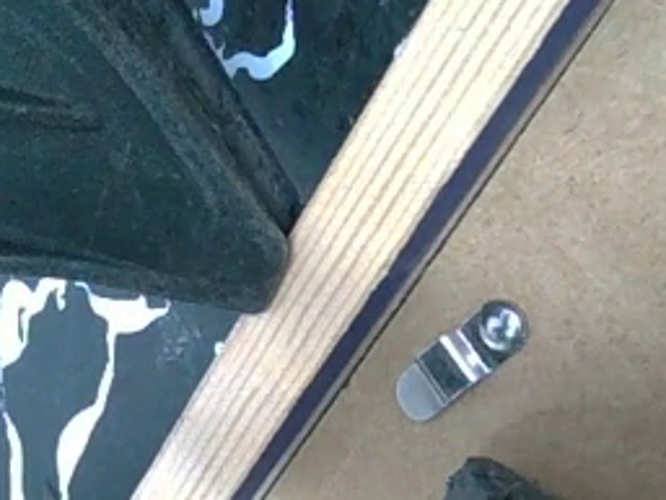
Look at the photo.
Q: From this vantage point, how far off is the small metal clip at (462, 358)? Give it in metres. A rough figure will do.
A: Roughly 0.15 metres
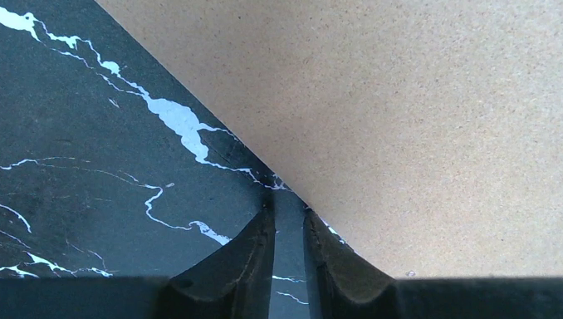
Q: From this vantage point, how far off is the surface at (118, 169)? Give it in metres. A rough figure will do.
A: Roughly 0.13 metres
